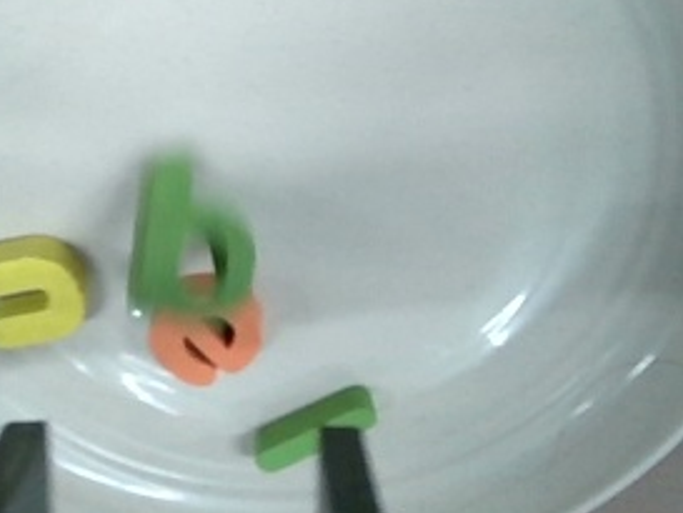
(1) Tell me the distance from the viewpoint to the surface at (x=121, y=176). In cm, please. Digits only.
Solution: 20.0
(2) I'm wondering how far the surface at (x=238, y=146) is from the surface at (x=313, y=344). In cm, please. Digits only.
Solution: 5.6
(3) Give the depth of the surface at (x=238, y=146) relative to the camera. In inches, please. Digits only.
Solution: 7.9
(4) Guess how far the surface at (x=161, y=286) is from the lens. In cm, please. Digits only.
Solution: 20.6
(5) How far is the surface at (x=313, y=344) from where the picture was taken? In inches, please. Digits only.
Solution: 9.2
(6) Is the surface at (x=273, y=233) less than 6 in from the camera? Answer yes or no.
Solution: no
